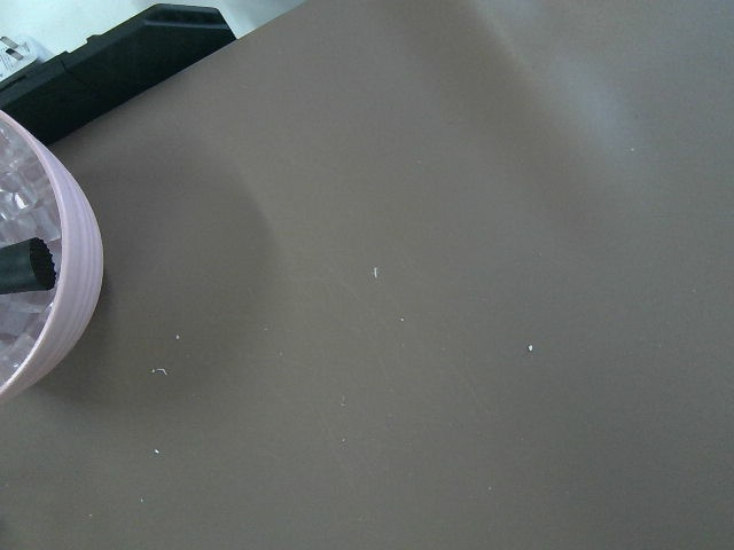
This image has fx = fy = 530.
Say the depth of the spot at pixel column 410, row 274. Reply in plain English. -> From the look of it, the spot at pixel column 410, row 274 is 36.2 cm from the camera.
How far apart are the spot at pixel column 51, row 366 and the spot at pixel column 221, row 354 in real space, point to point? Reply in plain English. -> From the spot at pixel column 51, row 366 to the spot at pixel column 221, row 354 it is 10.2 cm.
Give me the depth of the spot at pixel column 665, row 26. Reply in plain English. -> Seen from the camera, the spot at pixel column 665, row 26 lies at a depth of 36.1 cm.
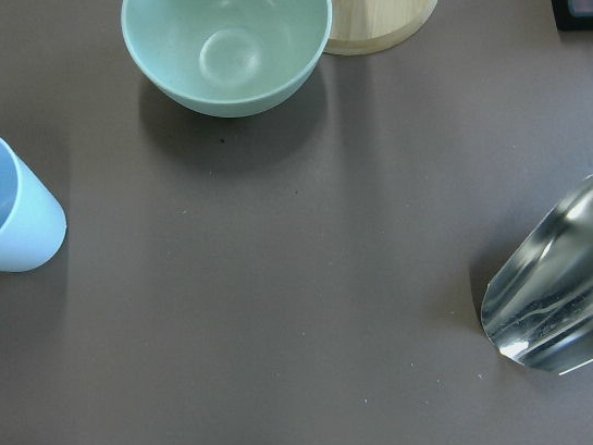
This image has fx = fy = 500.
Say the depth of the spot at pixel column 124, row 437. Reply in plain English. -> From the look of it, the spot at pixel column 124, row 437 is 30.5 cm from the camera.
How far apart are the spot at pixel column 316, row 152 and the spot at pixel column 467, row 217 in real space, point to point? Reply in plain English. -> From the spot at pixel column 316, row 152 to the spot at pixel column 467, row 217 it is 11.4 cm.
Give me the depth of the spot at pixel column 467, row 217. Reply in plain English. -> Seen from the camera, the spot at pixel column 467, row 217 lies at a depth of 34.6 cm.
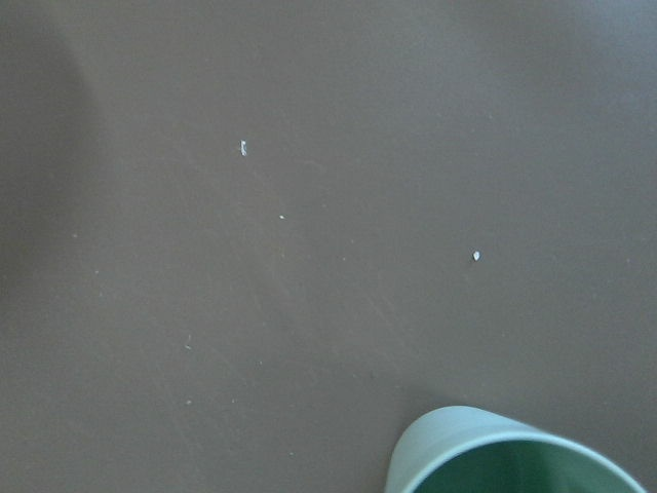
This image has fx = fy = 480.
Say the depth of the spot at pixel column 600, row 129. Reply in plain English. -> From the look of it, the spot at pixel column 600, row 129 is 19.9 cm from the camera.
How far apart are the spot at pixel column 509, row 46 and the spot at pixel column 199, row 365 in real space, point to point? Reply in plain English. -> From the spot at pixel column 509, row 46 to the spot at pixel column 199, row 365 it is 18.8 cm.
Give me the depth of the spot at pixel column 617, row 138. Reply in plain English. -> Seen from the camera, the spot at pixel column 617, row 138 lies at a depth of 19.8 cm.
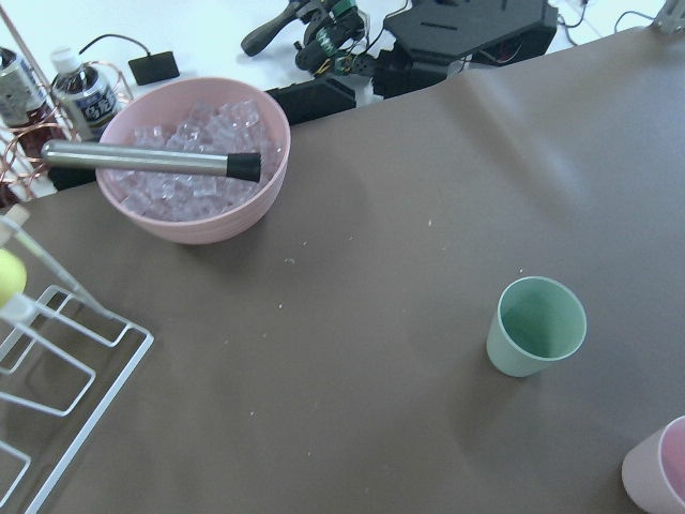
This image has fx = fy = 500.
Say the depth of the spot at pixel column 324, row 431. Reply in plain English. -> From the look of it, the spot at pixel column 324, row 431 is 46.1 cm from the camera.
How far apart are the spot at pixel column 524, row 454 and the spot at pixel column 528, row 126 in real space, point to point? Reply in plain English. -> From the spot at pixel column 524, row 454 to the spot at pixel column 528, row 126 it is 40.8 cm.
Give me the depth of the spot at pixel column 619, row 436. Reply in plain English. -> Seen from the camera, the spot at pixel column 619, row 436 lies at a depth of 45.7 cm.
